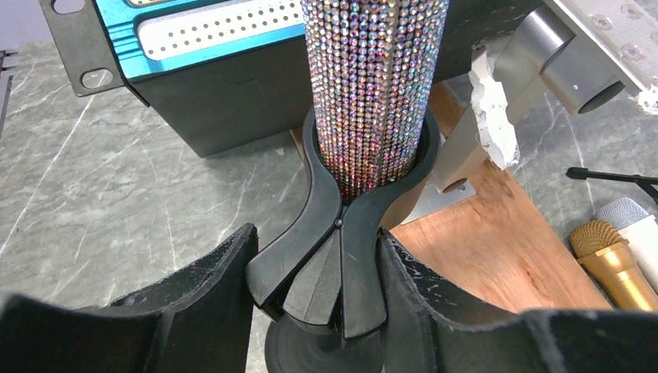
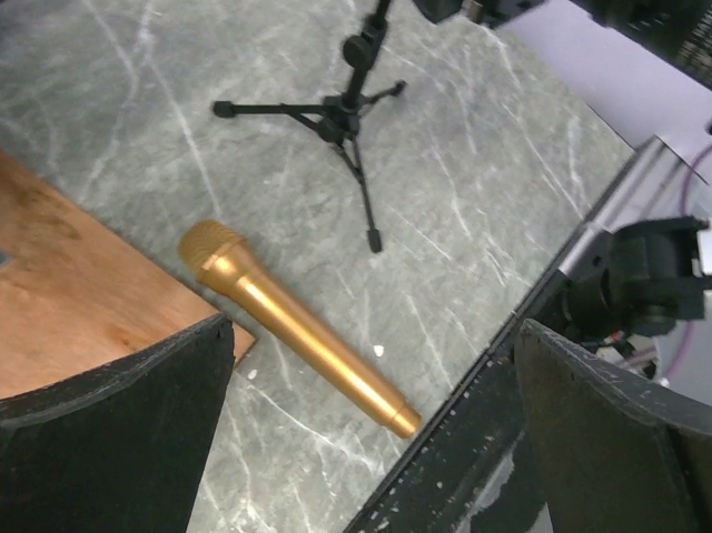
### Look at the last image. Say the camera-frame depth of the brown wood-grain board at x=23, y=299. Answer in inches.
14.0

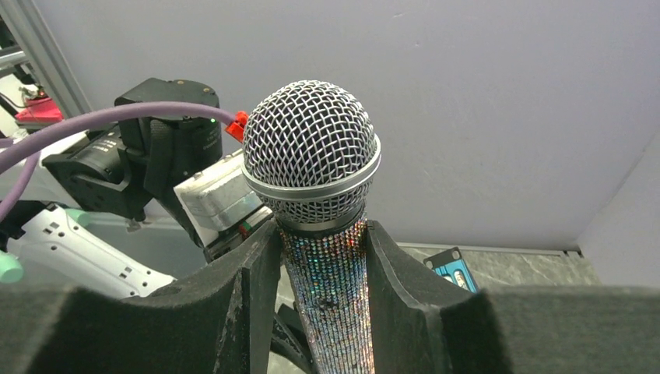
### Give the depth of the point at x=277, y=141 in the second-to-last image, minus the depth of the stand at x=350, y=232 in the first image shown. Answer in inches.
13.3

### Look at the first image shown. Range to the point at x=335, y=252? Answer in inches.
4.8

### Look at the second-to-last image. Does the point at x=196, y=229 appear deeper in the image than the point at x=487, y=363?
nope

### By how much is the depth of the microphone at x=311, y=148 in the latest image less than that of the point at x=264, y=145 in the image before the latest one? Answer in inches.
13.8

